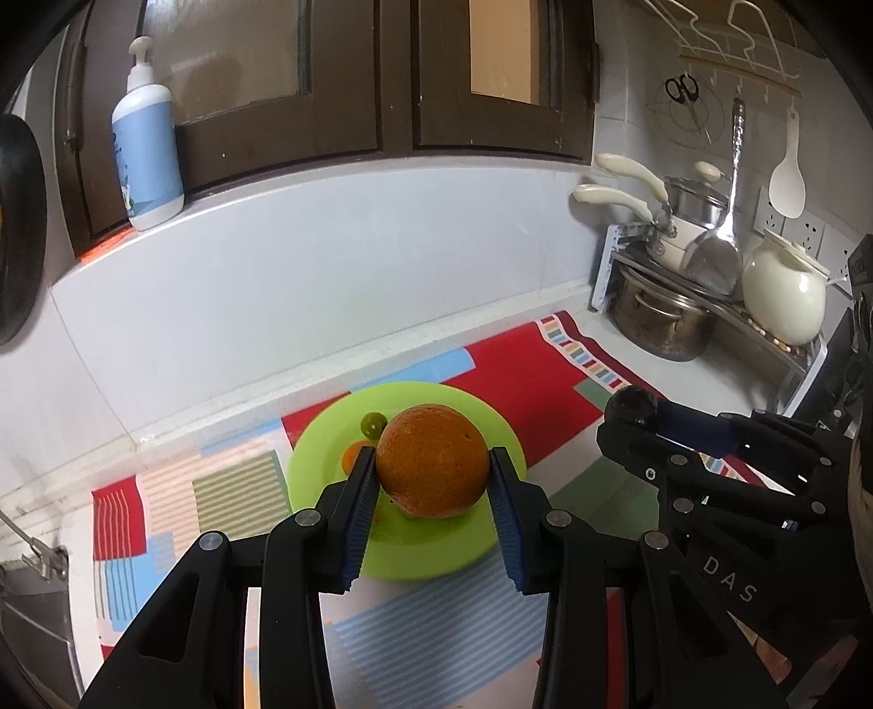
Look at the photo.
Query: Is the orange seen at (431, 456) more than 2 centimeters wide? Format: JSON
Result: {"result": true}
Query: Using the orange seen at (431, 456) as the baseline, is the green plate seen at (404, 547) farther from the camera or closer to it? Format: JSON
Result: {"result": "farther"}
